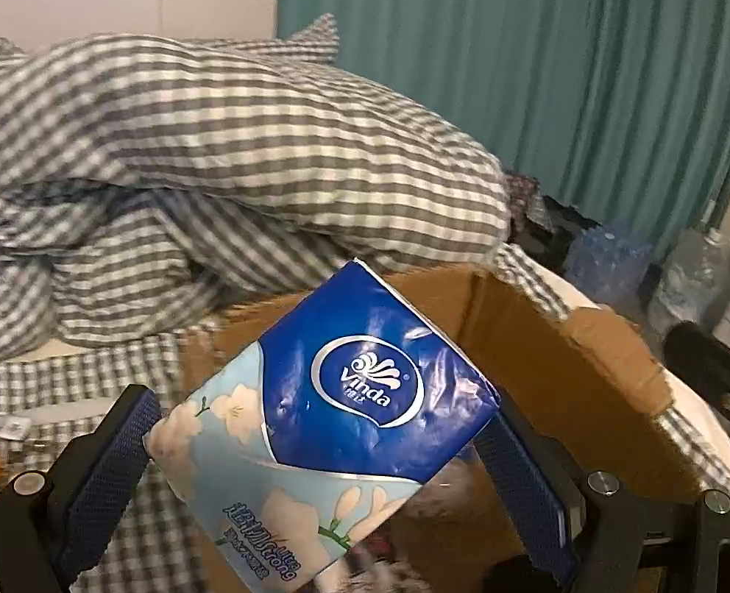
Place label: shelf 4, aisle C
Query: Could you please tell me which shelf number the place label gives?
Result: Shelf 4
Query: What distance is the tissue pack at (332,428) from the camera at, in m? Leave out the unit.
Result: 0.095
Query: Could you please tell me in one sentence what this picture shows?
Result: A gripper holds a blue Vinda pack with a floral design above an open cardboard box, with checkered bedding behind it.
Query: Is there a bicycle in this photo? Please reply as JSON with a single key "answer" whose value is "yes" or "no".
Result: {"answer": "no"}
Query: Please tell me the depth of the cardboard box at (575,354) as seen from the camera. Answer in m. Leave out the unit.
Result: 0.306
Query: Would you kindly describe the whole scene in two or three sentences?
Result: Two dark gripper jaws hold a blue and pale blue Vinda pack decorated with flowers over an open cardboard box. Grey and white checkered bedding is bunched up behind the box. A teal curtain hangs in the background, with some clear plastic items on the right.
